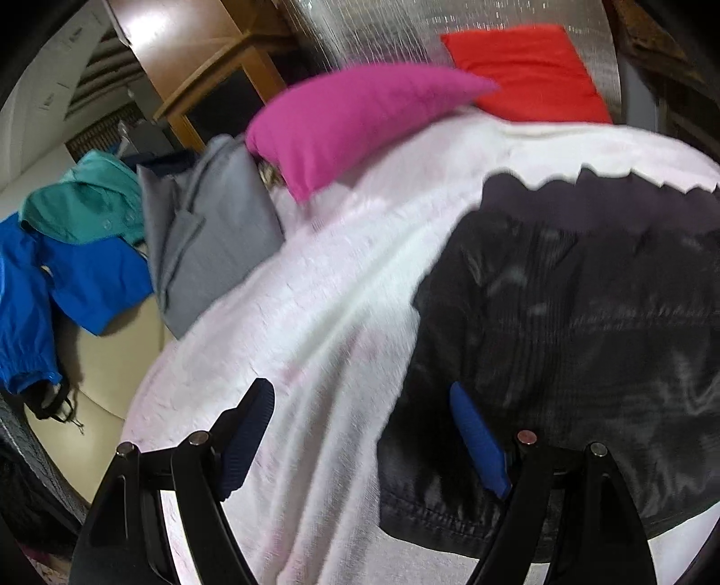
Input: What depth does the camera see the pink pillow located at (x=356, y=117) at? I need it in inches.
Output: It's roughly 11.7 in from the lens.
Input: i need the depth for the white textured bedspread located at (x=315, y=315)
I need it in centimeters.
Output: Looks like 27.8 cm.
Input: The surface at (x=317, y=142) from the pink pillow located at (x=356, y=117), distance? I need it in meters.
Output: roughly 0.062 m
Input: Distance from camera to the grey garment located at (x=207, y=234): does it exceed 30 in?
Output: No
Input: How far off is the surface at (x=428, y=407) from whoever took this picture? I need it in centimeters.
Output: The surface at (x=428, y=407) sits about 11.9 cm away.
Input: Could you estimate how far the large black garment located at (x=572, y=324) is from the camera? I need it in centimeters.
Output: Roughly 12.0 cm.
